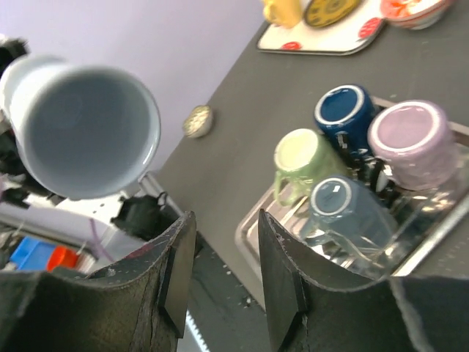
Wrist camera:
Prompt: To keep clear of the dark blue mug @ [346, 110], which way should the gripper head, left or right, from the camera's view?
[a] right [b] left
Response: b

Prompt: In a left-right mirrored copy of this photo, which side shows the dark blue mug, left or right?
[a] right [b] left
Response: b

